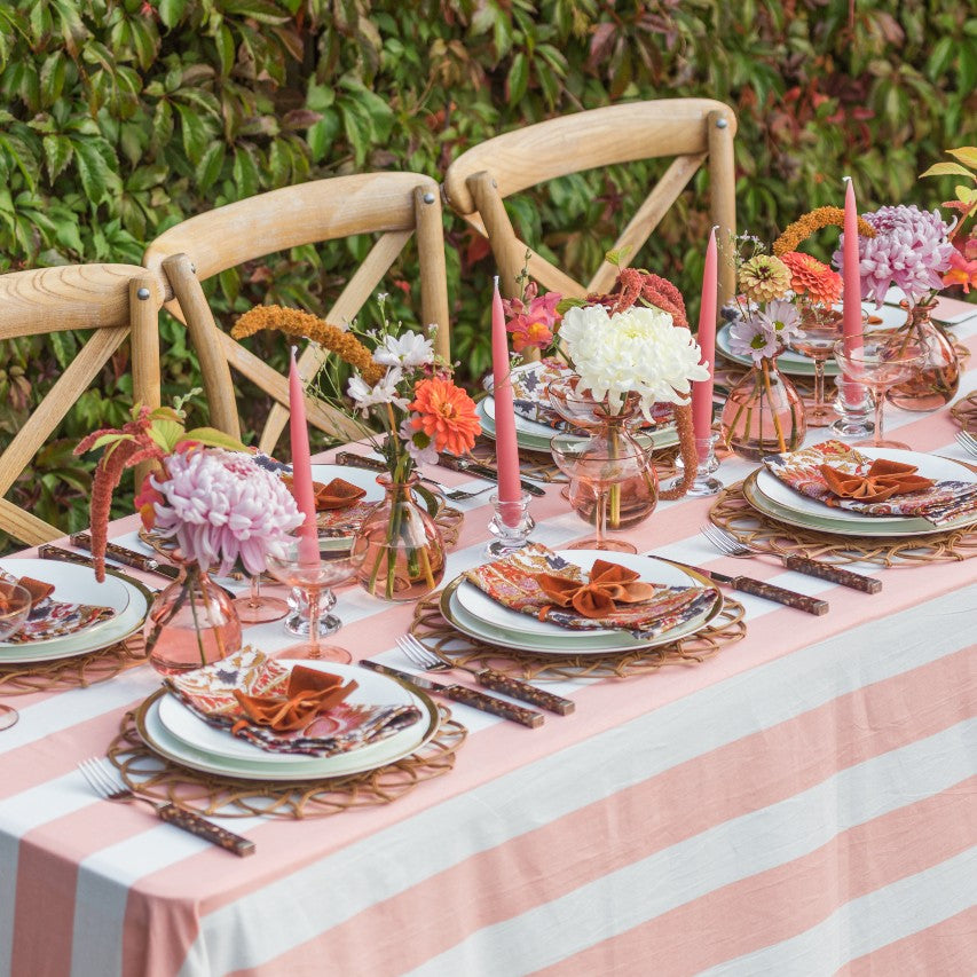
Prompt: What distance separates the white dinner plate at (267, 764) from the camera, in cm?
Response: 245.0 cm

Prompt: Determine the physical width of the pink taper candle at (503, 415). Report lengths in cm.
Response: 2.1 cm

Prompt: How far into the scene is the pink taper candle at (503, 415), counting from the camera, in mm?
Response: 2971 mm

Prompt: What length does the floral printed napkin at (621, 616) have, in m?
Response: 0.257 m

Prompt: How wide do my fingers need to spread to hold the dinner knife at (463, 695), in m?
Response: 0.016 m

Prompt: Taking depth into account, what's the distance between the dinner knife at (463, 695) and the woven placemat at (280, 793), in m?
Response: 0.259 m

